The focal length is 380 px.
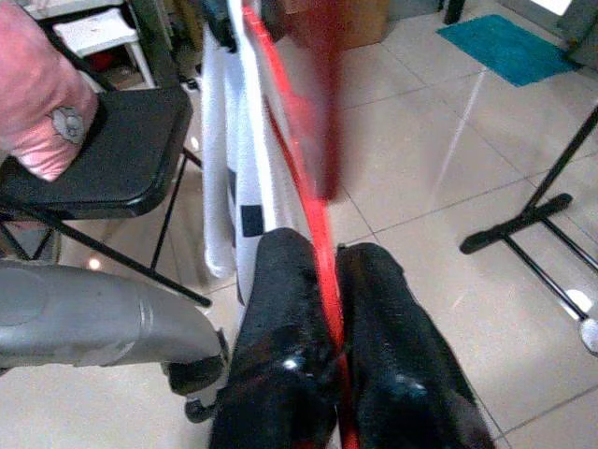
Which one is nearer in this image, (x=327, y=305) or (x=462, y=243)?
(x=327, y=305)

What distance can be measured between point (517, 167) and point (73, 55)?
4.258 ft

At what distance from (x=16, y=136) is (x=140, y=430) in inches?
26.11

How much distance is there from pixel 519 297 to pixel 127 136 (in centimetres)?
102.1

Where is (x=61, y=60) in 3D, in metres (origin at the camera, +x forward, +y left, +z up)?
(0.802, 0.510, 0.341)

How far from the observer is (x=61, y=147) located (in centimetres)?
79.8

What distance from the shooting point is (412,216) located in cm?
108.3

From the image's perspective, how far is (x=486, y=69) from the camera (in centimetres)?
149.4

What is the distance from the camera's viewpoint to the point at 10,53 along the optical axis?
68.4 centimetres

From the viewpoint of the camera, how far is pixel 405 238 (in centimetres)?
104.1

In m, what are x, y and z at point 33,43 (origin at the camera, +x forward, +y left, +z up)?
(0.731, 0.519, 0.343)

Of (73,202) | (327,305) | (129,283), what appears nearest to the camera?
(327,305)

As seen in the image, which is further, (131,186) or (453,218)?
(453,218)

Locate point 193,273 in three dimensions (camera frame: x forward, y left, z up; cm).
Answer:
(101.3, 28.3, -14.7)

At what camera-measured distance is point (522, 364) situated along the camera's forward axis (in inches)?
32.80

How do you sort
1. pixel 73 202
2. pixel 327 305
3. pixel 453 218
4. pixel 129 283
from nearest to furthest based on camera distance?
pixel 327 305 → pixel 129 283 → pixel 73 202 → pixel 453 218

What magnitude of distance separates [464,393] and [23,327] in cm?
35.9

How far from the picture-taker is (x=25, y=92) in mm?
713

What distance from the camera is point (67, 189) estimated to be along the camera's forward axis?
2.541ft

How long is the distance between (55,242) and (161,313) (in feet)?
2.76

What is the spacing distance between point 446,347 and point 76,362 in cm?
39.5

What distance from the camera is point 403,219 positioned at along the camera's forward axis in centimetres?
107.8
